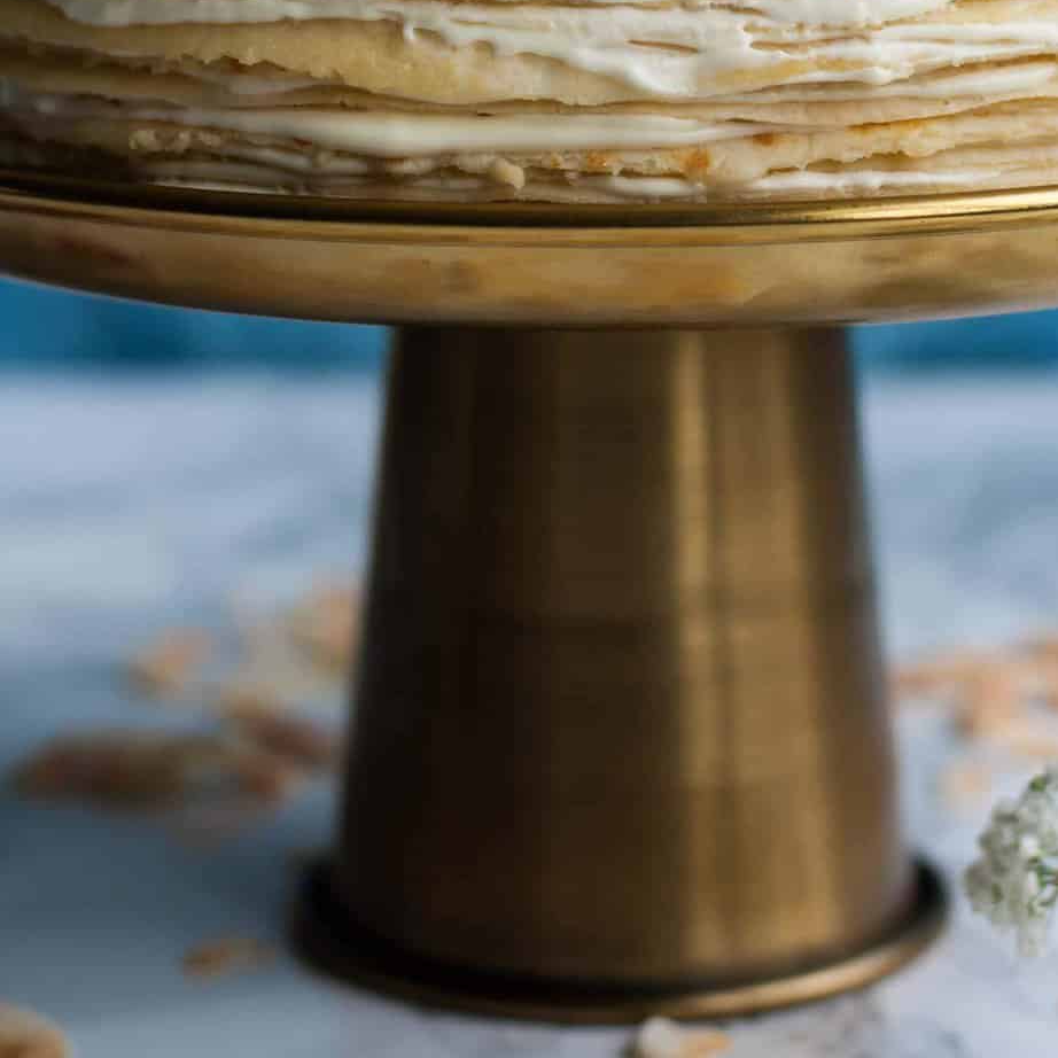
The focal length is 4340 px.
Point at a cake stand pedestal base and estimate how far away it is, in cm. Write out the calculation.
Location: (620, 685)
Edge pixels: (607, 1019), (627, 332)
Span in the image = √((627 - 607)² + (1019 - 332)²) = 687 px
True span ≈ 10.8 cm
Depth = focal length · true span / span in the image = 4340 · 10.8 / 687 = 68.2 cm
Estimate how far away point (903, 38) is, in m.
0.583
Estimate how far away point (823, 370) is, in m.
0.692
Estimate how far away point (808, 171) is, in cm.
58.7
